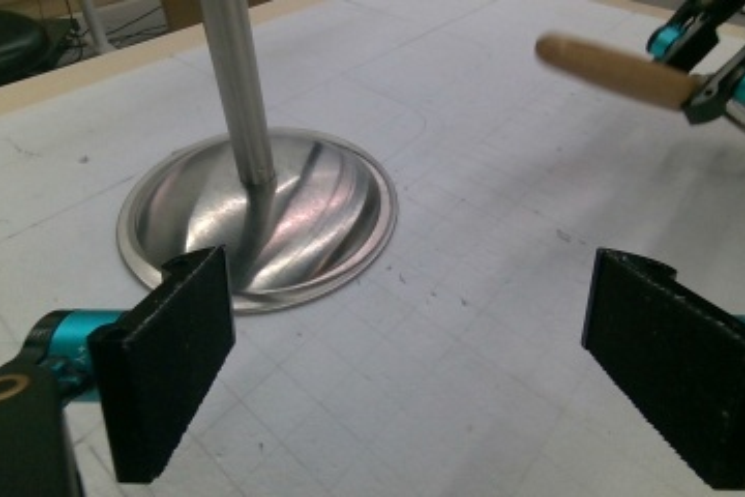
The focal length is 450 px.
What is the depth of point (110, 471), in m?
0.15
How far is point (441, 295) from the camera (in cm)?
20.9
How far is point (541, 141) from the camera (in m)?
0.30
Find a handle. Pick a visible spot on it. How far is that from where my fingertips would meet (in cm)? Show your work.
Where the fingertips would meet: pixel (402, 278), depth ≈ 11.4 cm
Handle: pixel (615, 71), depth ≈ 21.7 cm
Ahead = object depth - fingertip depth = 21.7 - 11.4 = 10.3 cm
Right of the fingertips ≈ 11.3 cm
Down from the fingertips ≈ -9.4 cm
Total distance = sqrt(ahead^2 + right^2 + down^2) = sqrt(10.3^2 + 11.3^2 + (-9.4)^2) = 17.9 cm
